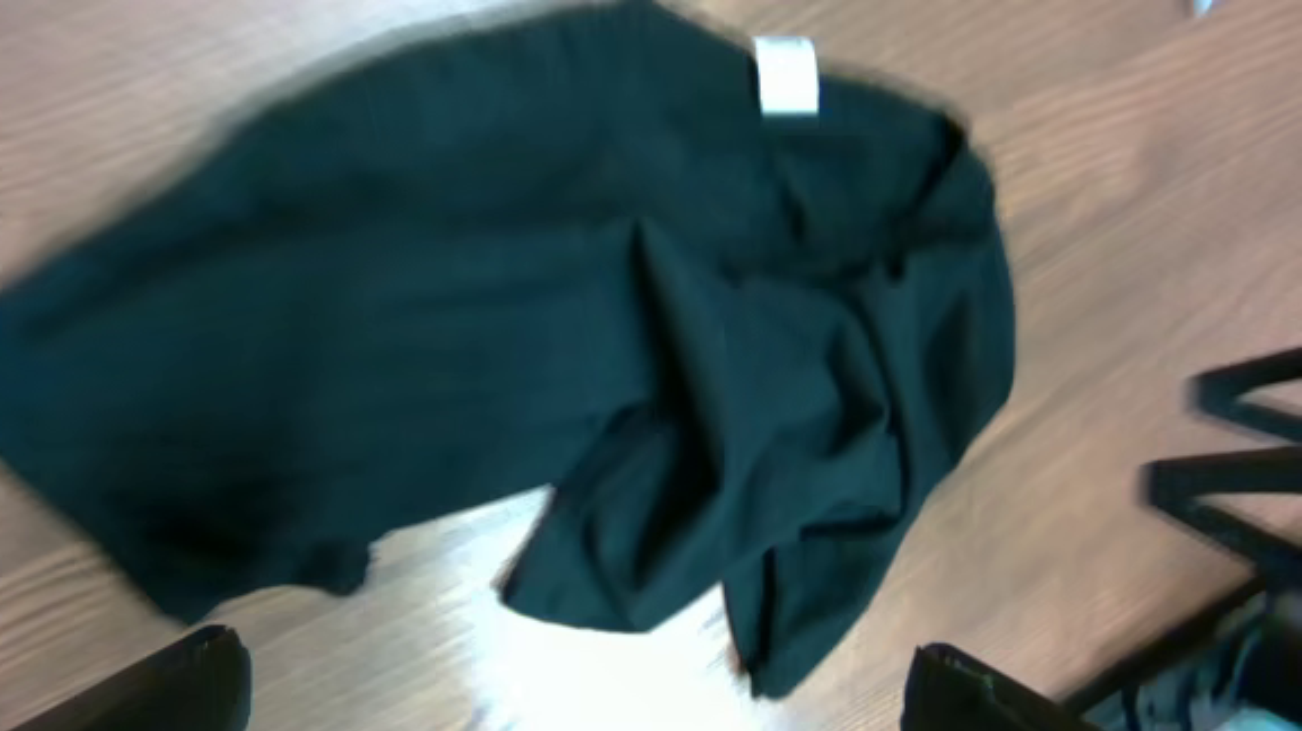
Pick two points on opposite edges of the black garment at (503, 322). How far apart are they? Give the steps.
True size ~ 44.2 cm
Edges: (49, 263), (1006, 388)
Size in pixels = sqrt((1006 - 49)**2 + (388 - 263)**2) = 965 px
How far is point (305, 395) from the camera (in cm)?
28.7
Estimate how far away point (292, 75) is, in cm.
29.1
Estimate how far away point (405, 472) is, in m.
0.297
